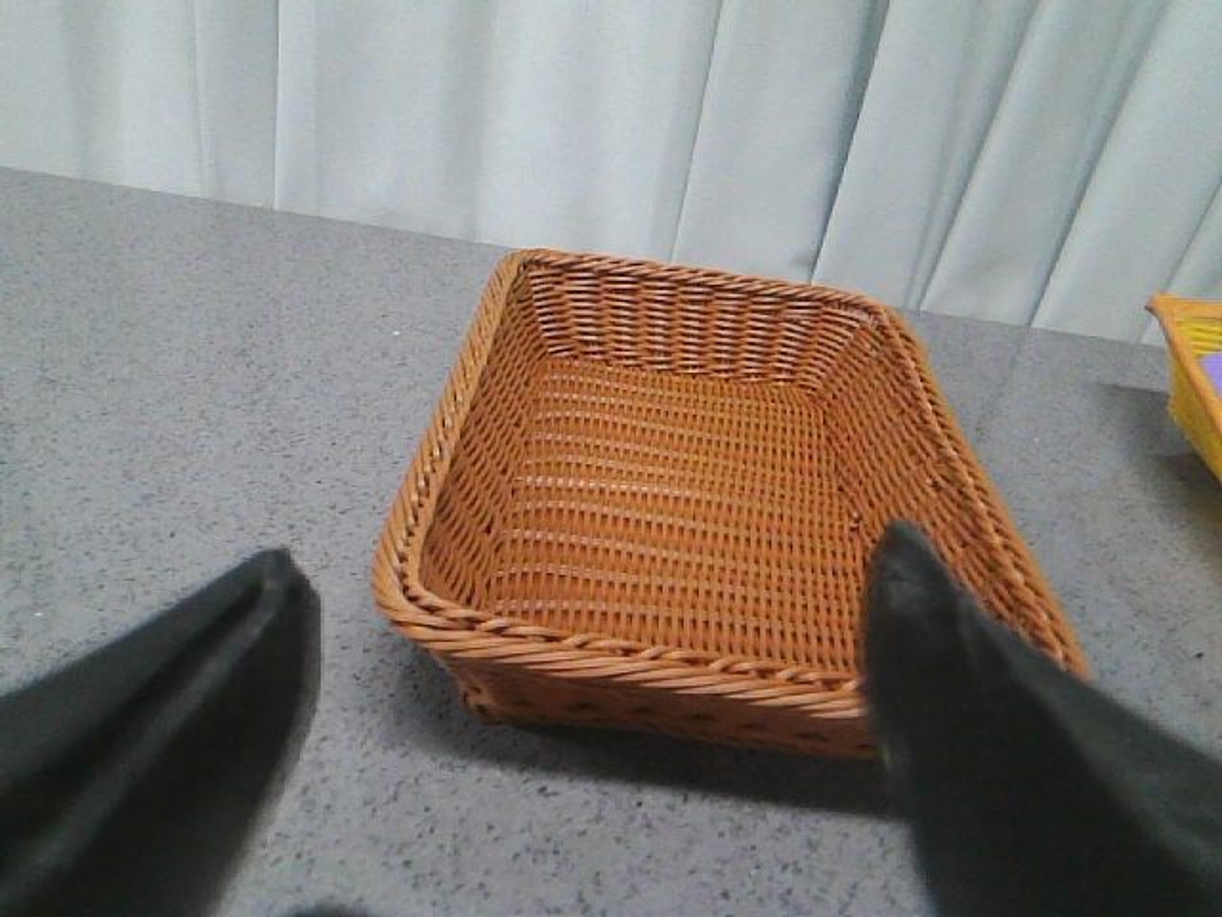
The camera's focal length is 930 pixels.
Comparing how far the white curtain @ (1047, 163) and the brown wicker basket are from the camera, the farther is the white curtain.
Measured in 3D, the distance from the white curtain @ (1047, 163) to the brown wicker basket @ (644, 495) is 470 millimetres.
